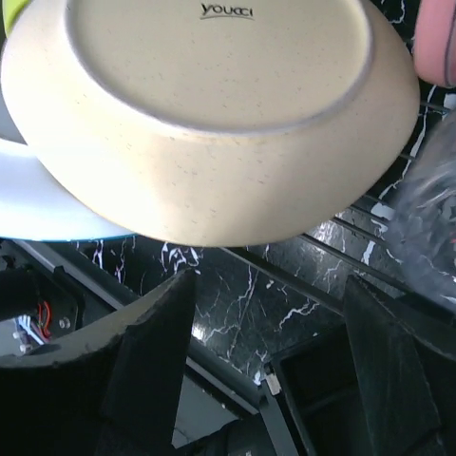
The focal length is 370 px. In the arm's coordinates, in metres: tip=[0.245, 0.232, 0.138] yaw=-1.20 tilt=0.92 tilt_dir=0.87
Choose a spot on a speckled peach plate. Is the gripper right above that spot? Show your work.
Speckled peach plate: pixel (204, 123)
Going straight down, the gripper lands at: (367, 243)
Gap right in the picture ≈ -0.016 m
Gap up in the picture ≈ 0.061 m
Picture right, in the arm's axes = (cos(yaw), sin(yaw)) = (cos(-1.20), sin(-1.20)) = (0.362, -0.932)
Picture up, in the arm's axes = (-sin(yaw), cos(yaw)) = (0.932, 0.362)
Move = gap right × picture right + gap up × picture up = -0.016 × (0.362, -0.932) + 0.061 × (0.932, 0.362) = (0.051, 0.037) m
New position = tip + move = (0.245, 0.232) + (0.051, 0.037) = (0.296, 0.269) m
Length of the move = √(0.051² + 0.037²) = 0.063 m
Lined up (within 0.02 m)? 0.063 ≥ 0.02, so no
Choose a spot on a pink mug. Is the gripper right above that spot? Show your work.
Pink mug: pixel (453, 28)
Going straight down, the gripper lands at: (367, 243)
Gap right in the picture ≈ 0.058 m
Gap up in the picture ≈ 0.108 m
Picture right, in the arm's axes = (cos(yaw), sin(yaw)) = (cos(-1.20), sin(-1.20)) = (0.362, -0.932)
Picture up, in the arm's axes = (-sin(yaw), cos(yaw)) = (0.932, 0.362)
Move = gap right × picture right + gap up × picture up = 0.058 × (0.362, -0.932) + 0.108 × (0.932, 0.362) = (0.122, -0.015) m
New position = tip + move = (0.245, 0.232) + (0.122, -0.015) = (0.367, 0.217) m
Length of the move = √(0.122² + (-0.015)²) = 0.123 m
Lined up (within 0.02 m)? 0.123 ≥ 0.02, so no
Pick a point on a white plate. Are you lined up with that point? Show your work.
White plate: pixel (14, 199)
Going straight down, the gripper lands at: (367, 243)
Gap right in the picture ≈ -0.086 m
Gap up in the picture ≈ 0.033 m
Picture right, in the arm's axes = (cos(yaw), sin(yaw)) = (cos(-1.20), sin(-1.20)) = (0.362, -0.932)
Picture up, in the arm's axes = (-sin(yaw), cos(yaw)) = (0.932, 0.362)
Move = gap right × picture right + gap up × picture up = -0.086 × (0.362, -0.932) + 0.033 × (0.932, 0.362) = (0.000, 0.092) m
New position = tip + move = (0.245, 0.232) + (0.000, 0.092) = (0.245, 0.324) m
Length of the move = √(0.000² + 0.092²) = 0.092 m
Lined up (within 0.02 m)? 0.092 ≥ 0.02, so no
